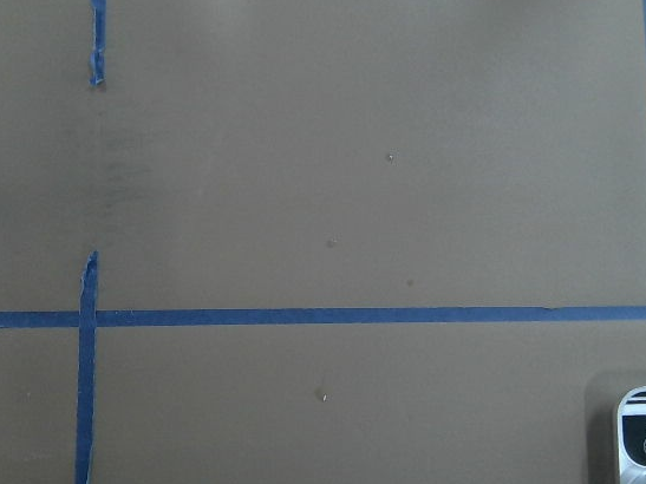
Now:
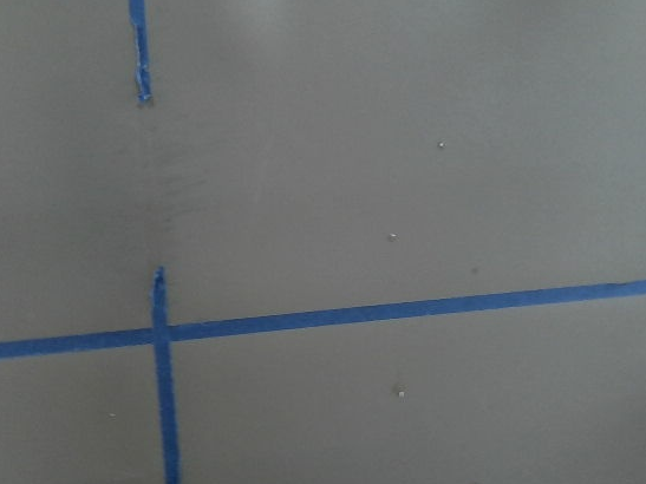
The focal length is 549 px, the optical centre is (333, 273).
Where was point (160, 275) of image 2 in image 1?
[93, 260]
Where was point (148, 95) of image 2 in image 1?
[100, 79]
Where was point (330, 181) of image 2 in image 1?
[274, 182]
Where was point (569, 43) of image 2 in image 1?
[523, 72]
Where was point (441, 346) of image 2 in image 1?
[367, 355]
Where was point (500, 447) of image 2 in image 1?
[415, 459]
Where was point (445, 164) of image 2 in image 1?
[390, 177]
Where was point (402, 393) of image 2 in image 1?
[324, 398]
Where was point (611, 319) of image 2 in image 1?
[536, 343]
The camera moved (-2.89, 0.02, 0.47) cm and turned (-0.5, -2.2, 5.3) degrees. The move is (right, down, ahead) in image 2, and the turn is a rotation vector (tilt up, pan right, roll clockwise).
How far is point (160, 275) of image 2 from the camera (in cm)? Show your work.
Match in image 1: (93, 260)
Lens distortion: small
With the camera's turn undone = (93, 260) rotated by (0.5, 2.2, -5.3) degrees = (117, 276)
Shift in x = 117 − 160 = -43 px
Pixels from centre = 117 − 333 = -216 px
Depth = (focal length × move right − pixels from centre × move ahead) ÷ shift = (549 × (-2.89) − (-216) × 0.47) ÷ (-43) = (-1586.61 − (-101.52)) ÷ (-43) = -1485.09 ÷ (-43) = 34.5 cm
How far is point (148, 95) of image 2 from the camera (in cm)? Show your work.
Match in image 1: (100, 79)
Lens distortion: small
With the camera's turn undone = (100, 79) rotated by (0.5, 2.2, -5.3) degrees = (107, 98)
Shift in x = 107 − 148 = -41 px
Pixels from centre = 107 − 333 = -226 px
Depth = (focal length × move right − pixels from centre × move ahead) ÷ shift = (549 × (-2.89) − (-226) × 0.47) ÷ (-41) = (-1586.61 − (-106.22)) ÷ (-41) = -1480.39 ÷ (-41) = 36.1 cm
